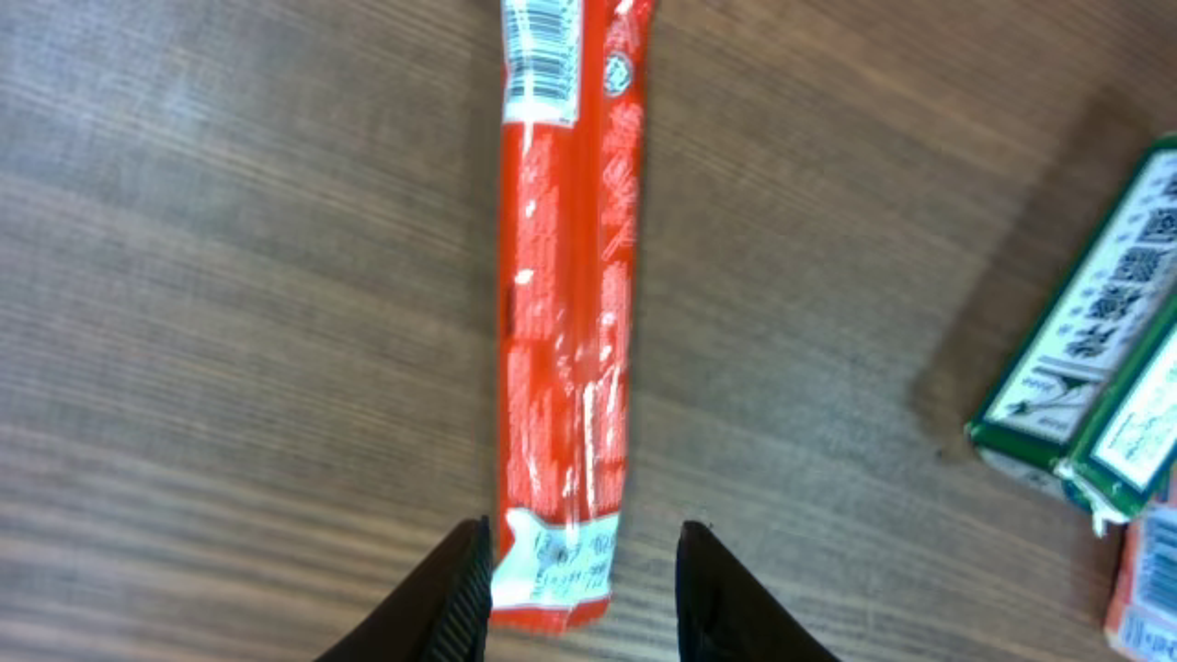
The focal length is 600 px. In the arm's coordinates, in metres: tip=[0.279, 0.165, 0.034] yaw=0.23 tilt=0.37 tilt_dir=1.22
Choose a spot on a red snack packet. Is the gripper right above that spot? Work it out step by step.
Red snack packet: pixel (574, 39)
Where the gripper would land: (552, 479)
Offset right in the image ~ 0.005 m
Offset up in the image ~ 0.088 m
Image right, in the arm's axes = (cos(yaw), sin(yaw)) = (cos(0.23), sin(0.23)) = (0.974, 0.228)
Image up, in the arm's axes = (-sin(yaw), cos(yaw)) = (-0.228, 0.974)
Move = offset right * image right + offset up * image up = 0.005 * (0.974, 0.228) + 0.088 * (-0.228, 0.974) = (-0.015, 0.087) m
Goal = tip + move = (0.279, 0.165) + (-0.015, 0.087) = (0.264, 0.252) m
Length of the move = sqrt((-0.015)**2 + 0.087**2) = 0.088 m
Lined up (within 0.02 m)? 0.088 >= 0.02, so no
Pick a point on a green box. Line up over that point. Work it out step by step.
Green box: pixel (1109, 296)
Where the gripper would land: (552, 479)
Offset right in the image ~ 0.139 m
Offset up in the image ~ 0.036 m
Image right, in the arm's axes = (cos(yaw), sin(yaw)) = (cos(0.23), sin(0.23)) = (0.974, 0.228)
Image up, in the arm's axes = (-sin(yaw), cos(yaw)) = (-0.228, 0.974)
Move = offset right * image right + offset up * image up = 0.139 * (0.974, 0.228) + 0.036 * (-0.228, 0.974) = (0.127, 0.067) m
Goal = tip + move = (0.279, 0.165) + (0.127, 0.067) = (0.406, 0.232) m
Length of the move = sqrt(0.127**2 + 0.067**2) = 0.144 m
Lined up before the move (within 0.02 m)? 0.144 >= 0.02, so no
